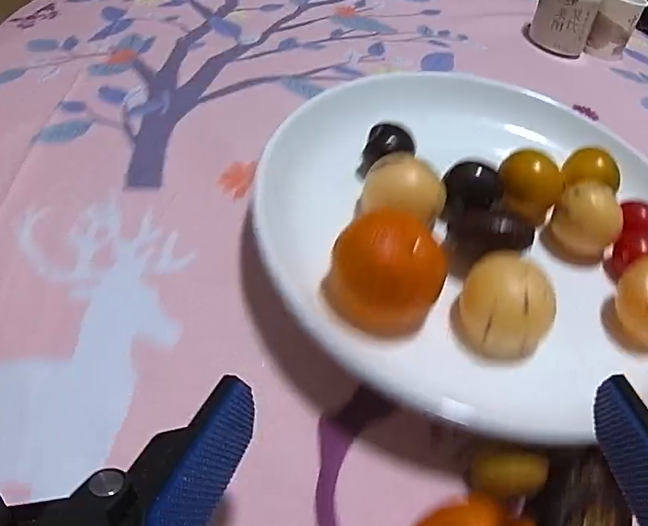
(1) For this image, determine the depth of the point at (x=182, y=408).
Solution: I'd estimate 18.9 centimeters.
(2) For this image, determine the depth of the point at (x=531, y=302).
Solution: I'd estimate 18.5 centimeters.
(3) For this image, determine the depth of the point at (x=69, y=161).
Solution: I'd estimate 27.9 centimeters.
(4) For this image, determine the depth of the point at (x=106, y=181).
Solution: I'd estimate 27.1 centimeters.
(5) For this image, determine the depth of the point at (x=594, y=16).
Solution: I'd estimate 42.8 centimeters.
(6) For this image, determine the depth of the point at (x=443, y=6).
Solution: I'd estimate 50.3 centimeters.
